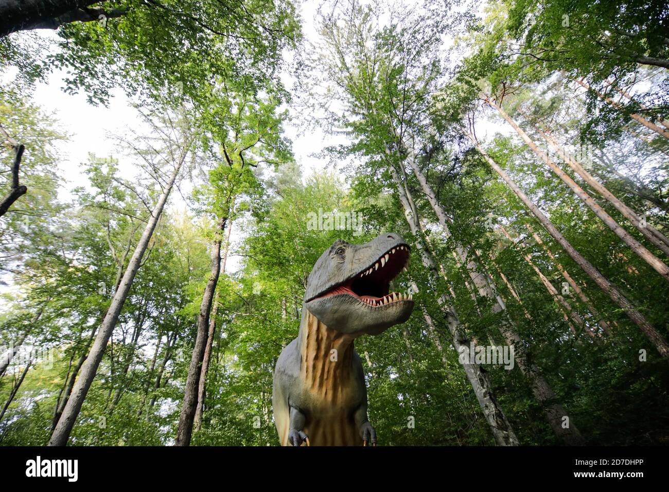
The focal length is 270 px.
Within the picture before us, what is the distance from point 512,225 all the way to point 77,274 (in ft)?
80.1

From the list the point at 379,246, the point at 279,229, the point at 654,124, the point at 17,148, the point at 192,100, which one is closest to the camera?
the point at 379,246

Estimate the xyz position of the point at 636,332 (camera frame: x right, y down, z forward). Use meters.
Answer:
(9.97, 2.86, 8.96)

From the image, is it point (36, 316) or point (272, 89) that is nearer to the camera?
point (272, 89)

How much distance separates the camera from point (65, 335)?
40.0 ft

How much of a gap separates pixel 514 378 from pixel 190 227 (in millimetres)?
17017

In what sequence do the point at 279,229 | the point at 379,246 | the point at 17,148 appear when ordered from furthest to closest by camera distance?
the point at 279,229 → the point at 17,148 → the point at 379,246

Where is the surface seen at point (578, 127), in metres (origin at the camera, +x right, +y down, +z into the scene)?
(11.43, -5.55, 12.73)

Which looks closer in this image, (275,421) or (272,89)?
(275,421)

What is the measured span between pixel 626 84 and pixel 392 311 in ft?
32.9

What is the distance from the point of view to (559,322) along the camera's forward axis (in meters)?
13.1

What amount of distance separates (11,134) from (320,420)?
14859mm

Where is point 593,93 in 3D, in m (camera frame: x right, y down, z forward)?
(6.61, -3.90, 6.94)

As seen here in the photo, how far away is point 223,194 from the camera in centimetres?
808

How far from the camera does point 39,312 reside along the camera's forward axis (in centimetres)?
1195

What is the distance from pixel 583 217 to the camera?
16219mm

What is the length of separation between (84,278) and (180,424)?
35.4ft

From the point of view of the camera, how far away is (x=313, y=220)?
9953 mm

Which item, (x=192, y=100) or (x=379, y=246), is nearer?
(x=379, y=246)

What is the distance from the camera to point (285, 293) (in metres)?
8.33

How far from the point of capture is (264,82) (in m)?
7.80

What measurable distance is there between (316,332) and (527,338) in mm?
8358

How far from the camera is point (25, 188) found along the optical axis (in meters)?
4.52
